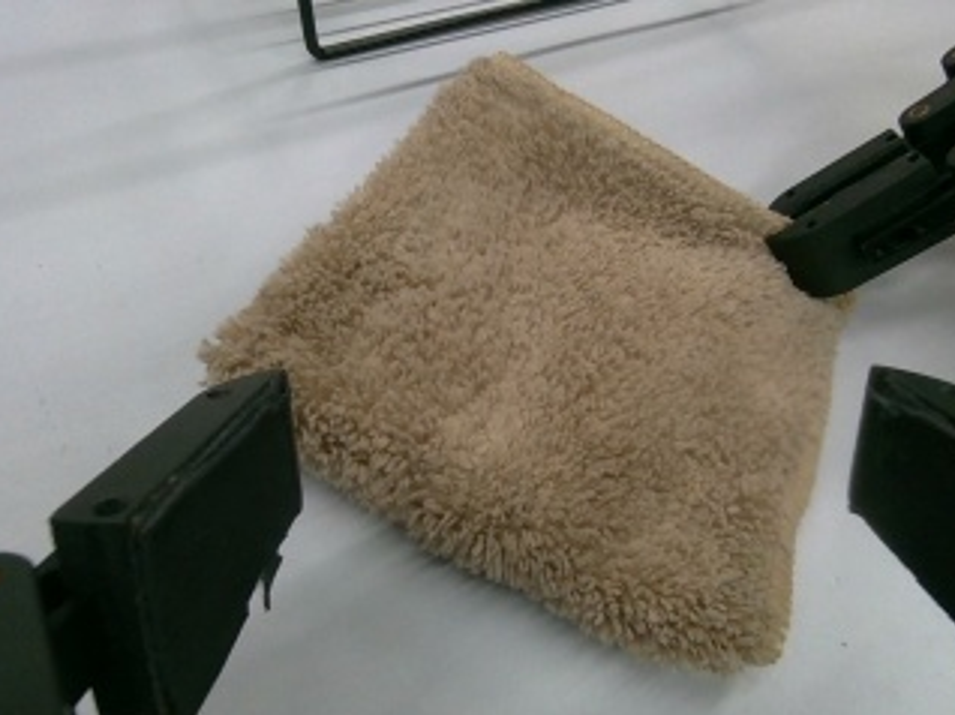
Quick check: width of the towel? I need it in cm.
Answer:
About 13.0cm.
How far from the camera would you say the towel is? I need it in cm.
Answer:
About 16.1cm.
